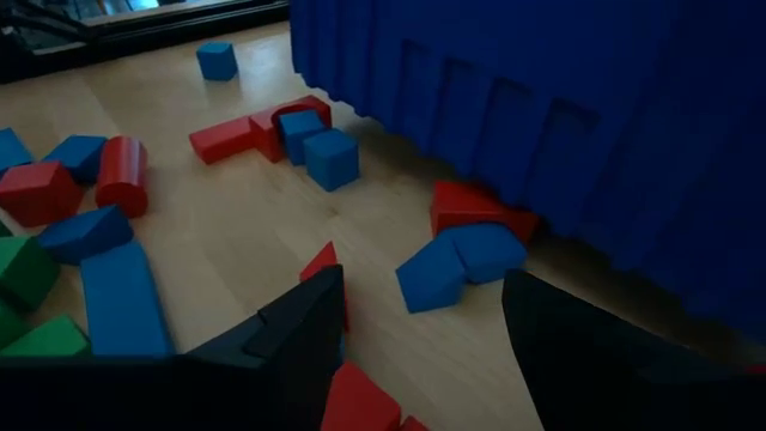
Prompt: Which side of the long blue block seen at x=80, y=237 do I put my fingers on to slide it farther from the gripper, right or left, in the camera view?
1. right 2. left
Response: 1

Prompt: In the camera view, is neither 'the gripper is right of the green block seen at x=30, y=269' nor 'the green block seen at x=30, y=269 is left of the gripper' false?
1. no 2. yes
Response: 2

